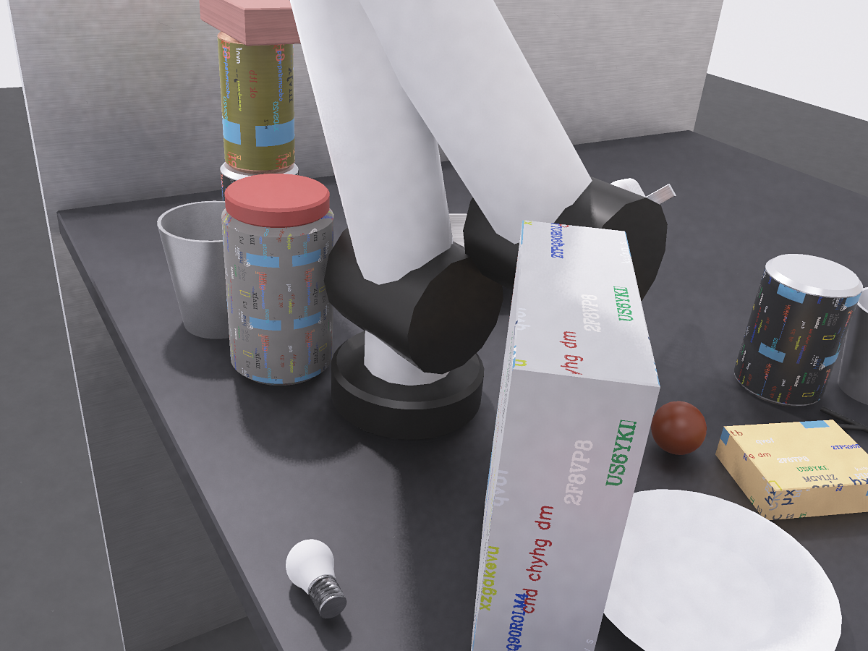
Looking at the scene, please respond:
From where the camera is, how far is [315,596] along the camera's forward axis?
0.445 meters

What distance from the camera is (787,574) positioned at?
494mm

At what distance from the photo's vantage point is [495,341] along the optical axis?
73.3 centimetres

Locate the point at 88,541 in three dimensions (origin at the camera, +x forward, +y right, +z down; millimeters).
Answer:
(1519, -651, 407)

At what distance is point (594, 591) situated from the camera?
36.4 cm

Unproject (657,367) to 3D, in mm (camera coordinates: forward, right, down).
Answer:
(715, 198, 37)

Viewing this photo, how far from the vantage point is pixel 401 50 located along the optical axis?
0.441 meters

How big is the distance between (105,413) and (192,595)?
1.312ft

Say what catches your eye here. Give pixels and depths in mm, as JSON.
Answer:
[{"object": "can", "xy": [796, 328], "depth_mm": 637}, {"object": "jar", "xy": [278, 277], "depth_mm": 594}]

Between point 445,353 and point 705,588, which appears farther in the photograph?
point 445,353

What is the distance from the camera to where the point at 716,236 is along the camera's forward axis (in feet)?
3.251

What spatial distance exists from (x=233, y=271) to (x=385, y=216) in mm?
151

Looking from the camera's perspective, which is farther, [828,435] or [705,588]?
[828,435]

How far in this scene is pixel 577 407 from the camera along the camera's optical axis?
317 mm

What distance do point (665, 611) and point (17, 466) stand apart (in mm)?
1581

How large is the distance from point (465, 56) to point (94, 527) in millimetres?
1404

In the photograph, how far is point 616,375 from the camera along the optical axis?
1.023ft

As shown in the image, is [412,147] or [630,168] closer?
[412,147]
